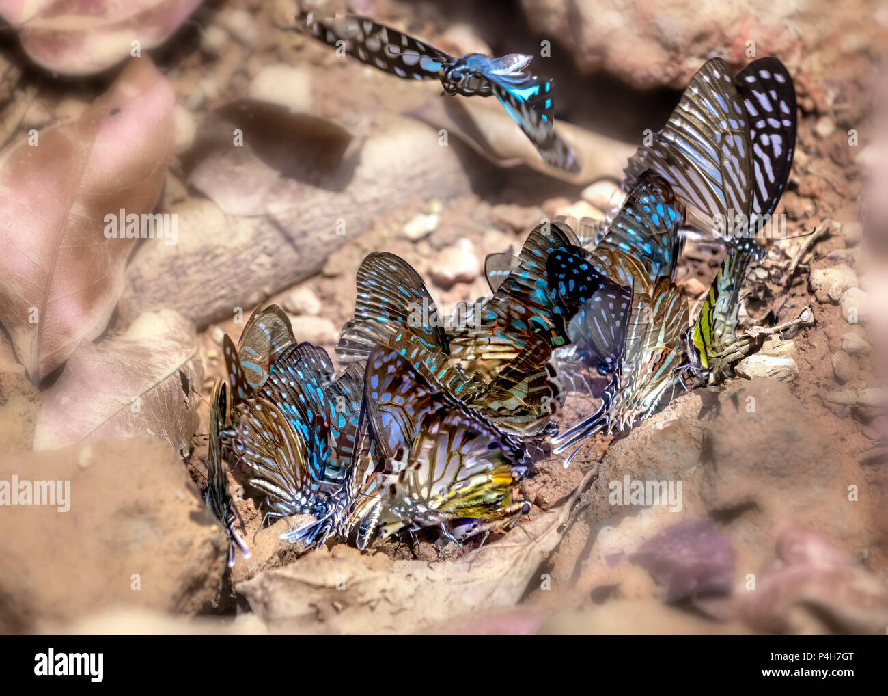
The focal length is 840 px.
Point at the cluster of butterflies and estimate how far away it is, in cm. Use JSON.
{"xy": [509, 341], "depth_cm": 21.0}
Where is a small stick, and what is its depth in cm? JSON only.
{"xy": [802, 252], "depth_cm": 22.4}
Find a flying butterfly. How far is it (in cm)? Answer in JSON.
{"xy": [453, 76], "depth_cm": 23.9}
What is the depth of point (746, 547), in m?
0.148
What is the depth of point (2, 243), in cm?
20.5
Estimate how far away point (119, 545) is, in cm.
15.5
